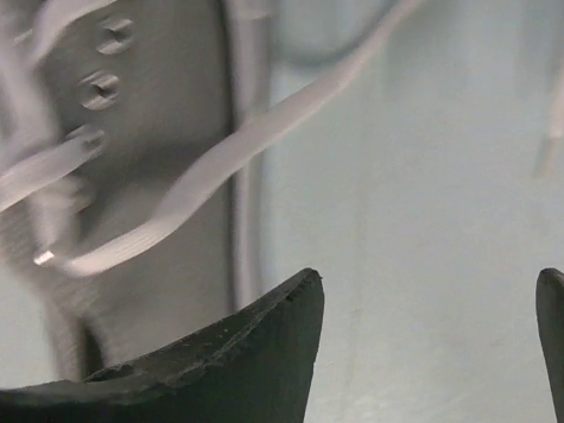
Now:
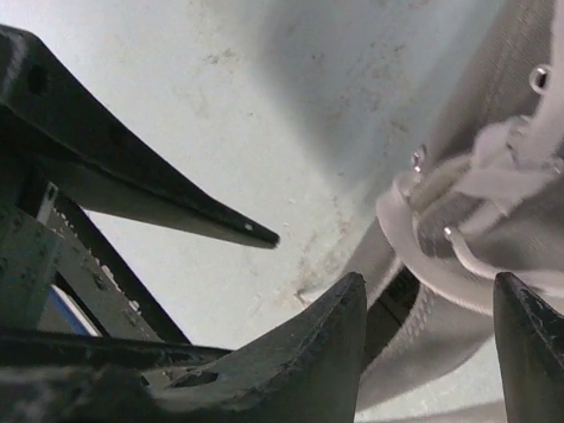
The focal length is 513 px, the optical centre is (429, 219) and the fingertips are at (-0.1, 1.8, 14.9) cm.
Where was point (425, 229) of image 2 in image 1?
[14, 262]
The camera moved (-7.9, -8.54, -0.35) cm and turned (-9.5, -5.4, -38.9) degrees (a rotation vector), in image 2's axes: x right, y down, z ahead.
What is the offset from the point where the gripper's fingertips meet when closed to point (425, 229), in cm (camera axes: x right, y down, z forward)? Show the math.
Match in image 1: (14, 262)
Lens distortion: small
With the camera's turn undone = (14, 262) rotated by (9.5, 5.4, 38.9) degrees = (160, -66)
Parallax in y = -66 − 229 = -295 px
Pixels from centre = -66 − 219 = -285 px
Depth = (focal length × move down − pixels from centre × move ahead) / parallax = (513 × (-8.54) − (-285) × (-0.35)) / (-295) = (-4381.02 − 99.75) / (-295) = -4480.77 / (-295) = 15.2 cm
Right of the camera = (x − centre x) × depth / focal length = (425 − 429) × 15.2 / 513 = -0.1 cm
Down from the camera = (y − centre y) × depth / focal length = (229 − 219) × 15.2 / 513 = 0.3 cm
From the fingertips = (right, down, depth) − fingertips = (-0.1, 0.3, 15.2) − (-0.1, 1.8, 14.9) = (0.0, -1.5, 0.3) cm
Between the fingers? maybe
